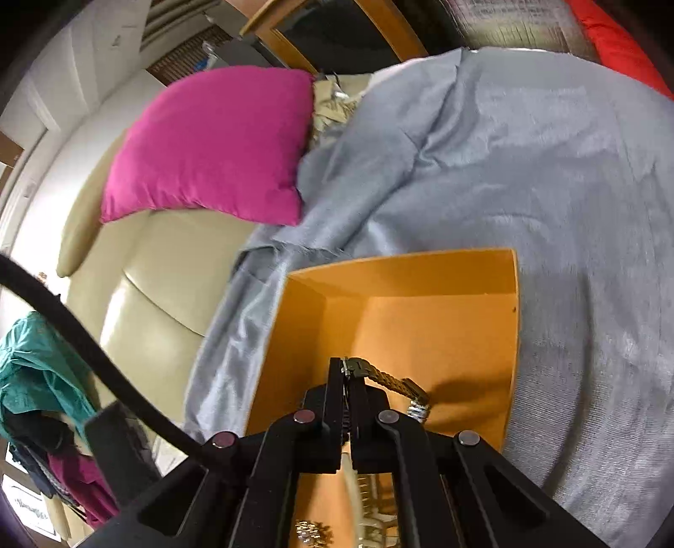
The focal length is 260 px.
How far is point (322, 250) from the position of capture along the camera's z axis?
32.4 cm

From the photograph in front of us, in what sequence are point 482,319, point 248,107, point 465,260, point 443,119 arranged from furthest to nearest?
point 248,107 > point 443,119 > point 482,319 > point 465,260

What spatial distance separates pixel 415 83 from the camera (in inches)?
11.35

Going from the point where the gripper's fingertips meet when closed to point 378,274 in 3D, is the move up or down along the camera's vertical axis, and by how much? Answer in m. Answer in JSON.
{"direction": "up", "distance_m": 0.054}

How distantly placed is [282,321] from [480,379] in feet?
0.568

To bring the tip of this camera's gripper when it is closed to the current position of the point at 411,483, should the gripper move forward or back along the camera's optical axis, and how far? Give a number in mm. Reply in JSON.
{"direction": "back", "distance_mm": 78}

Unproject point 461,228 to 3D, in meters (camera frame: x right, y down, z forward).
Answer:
(0.116, -0.066, 0.225)

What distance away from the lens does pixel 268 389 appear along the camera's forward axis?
0.218m

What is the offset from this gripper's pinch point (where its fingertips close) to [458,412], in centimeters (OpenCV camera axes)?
(8.0, 4.4, 2.5)

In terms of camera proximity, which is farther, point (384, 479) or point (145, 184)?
point (145, 184)

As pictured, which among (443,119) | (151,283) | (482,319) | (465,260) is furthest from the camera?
(151,283)

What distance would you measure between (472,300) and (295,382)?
0.178 metres

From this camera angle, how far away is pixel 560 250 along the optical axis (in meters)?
0.155

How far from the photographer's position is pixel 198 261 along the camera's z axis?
0.385 m

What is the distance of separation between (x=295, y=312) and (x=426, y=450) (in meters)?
0.199

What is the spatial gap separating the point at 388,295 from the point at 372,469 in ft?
0.587

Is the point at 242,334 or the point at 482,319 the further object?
the point at 242,334

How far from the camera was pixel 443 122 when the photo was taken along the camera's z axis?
28.2 cm

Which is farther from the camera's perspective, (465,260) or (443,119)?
(443,119)

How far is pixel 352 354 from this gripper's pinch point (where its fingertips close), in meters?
0.104

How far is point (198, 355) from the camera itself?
377 mm

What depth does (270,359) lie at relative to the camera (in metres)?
0.222

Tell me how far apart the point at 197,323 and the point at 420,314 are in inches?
13.97

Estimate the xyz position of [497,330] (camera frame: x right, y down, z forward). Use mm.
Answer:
(113, 25, 162)

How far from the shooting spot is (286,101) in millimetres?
354

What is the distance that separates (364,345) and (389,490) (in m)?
0.129

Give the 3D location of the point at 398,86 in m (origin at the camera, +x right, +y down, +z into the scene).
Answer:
(0.090, -0.329, 0.300)
